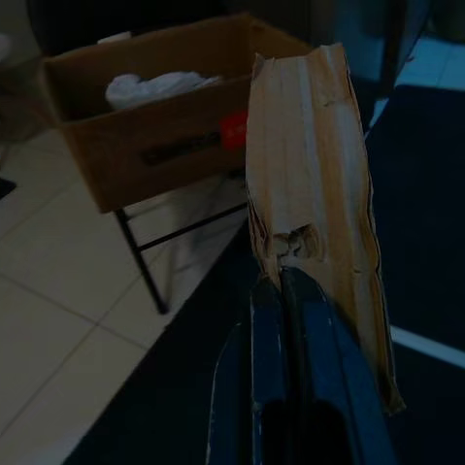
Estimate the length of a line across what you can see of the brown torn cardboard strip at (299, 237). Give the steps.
True size ≈ 3.8 cm
Opposite edges: (252, 244), (374, 227)
Size in the image = √((374 - 252)² + (244 - 227)²) = 123 px
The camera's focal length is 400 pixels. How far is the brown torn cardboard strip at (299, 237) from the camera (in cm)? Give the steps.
Depth = focal length × true size / size in the image = 400 × 3.8 / 123 = 12.4 cm
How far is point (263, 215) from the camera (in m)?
0.125
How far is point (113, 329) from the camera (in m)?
0.962
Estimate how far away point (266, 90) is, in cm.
14.5
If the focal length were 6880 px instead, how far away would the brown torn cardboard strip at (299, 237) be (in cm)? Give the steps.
Depth = focal length × true size / size in the image = 6880 × 3.8 / 123 = 212.6 cm
